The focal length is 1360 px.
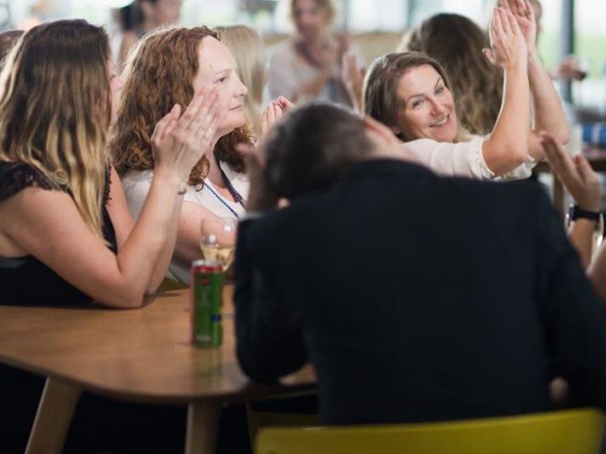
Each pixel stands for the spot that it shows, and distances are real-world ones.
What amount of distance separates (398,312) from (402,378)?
0.32 ft

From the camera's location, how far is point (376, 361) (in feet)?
6.34

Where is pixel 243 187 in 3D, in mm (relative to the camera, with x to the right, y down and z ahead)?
(-151, -100, 3445)

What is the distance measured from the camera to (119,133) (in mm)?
3328

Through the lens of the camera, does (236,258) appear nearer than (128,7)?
Yes

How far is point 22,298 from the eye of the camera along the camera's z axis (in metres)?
2.74

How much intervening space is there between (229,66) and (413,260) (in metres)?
1.56

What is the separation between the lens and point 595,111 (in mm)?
10398

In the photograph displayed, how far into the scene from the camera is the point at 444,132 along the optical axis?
11.9 feet

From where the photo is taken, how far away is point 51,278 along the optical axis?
2.74 meters

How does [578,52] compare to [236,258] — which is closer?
[236,258]

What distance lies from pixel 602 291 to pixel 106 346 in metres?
0.86

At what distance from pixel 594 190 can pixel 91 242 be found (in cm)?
101

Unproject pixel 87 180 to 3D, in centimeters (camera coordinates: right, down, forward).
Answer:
(-44, -9, 276)

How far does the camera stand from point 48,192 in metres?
2.66

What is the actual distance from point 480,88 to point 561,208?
6.19 ft

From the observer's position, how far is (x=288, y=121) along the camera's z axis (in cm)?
212

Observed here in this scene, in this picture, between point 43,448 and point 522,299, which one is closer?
point 522,299

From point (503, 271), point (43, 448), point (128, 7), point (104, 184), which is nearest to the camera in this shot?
point (503, 271)

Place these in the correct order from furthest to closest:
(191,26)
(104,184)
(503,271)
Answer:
(191,26)
(104,184)
(503,271)

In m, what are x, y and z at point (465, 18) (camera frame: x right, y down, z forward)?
(0.55, -0.71, 4.60)

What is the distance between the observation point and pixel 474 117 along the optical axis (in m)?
4.41

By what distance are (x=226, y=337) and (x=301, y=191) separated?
47 cm
